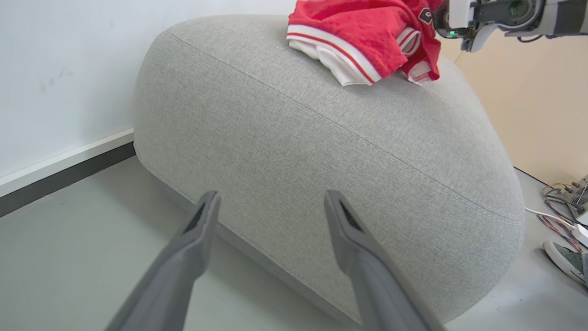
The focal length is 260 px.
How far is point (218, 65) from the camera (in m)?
0.310
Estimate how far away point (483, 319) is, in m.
0.532
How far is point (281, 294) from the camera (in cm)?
44.8
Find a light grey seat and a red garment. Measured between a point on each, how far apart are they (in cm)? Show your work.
Light grey seat: pixel (255, 131), depth ≈ 29.8 cm
Red garment: pixel (368, 15), depth ≈ 28.4 cm
Difference across the image ≈ 18.3 cm
Depth difference = 29.8 - 28.4 = 1.4 cm
Distance = √(difference across the image² + depth difference²) = √(18.3² + 1.4²) = 18.4 cm
